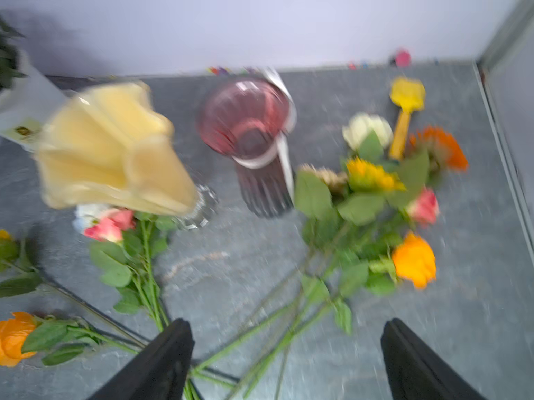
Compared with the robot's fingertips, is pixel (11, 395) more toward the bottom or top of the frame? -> Bottom.
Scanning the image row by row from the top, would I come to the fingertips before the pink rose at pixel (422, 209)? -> No.
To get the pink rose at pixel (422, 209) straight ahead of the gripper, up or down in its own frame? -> Down.
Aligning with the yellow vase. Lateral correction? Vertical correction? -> 0.215 meters left, 0.007 meters up.
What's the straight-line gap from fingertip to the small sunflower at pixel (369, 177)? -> Approximately 0.302 meters.
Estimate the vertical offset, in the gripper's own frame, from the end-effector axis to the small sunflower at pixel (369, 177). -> 0.041 meters down.
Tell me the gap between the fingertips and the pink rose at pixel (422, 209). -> Approximately 0.341 meters.
